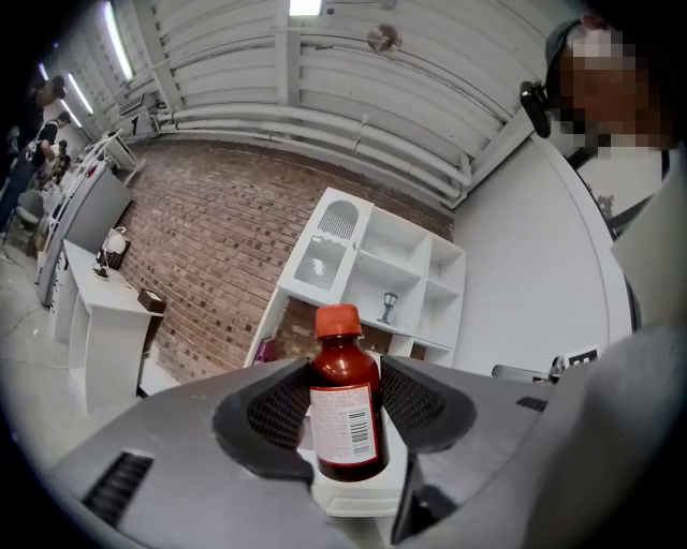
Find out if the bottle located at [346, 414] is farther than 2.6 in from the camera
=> yes
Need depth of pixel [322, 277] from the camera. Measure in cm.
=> It's 75.3 cm away.
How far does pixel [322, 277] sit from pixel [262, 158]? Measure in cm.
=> Close to 145.2 cm.
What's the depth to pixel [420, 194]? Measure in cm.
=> It's roughly 143.5 cm from the lens.
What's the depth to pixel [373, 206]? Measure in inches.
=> I'd say 35.7 in.
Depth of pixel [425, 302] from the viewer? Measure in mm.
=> Approximately 1063 mm.
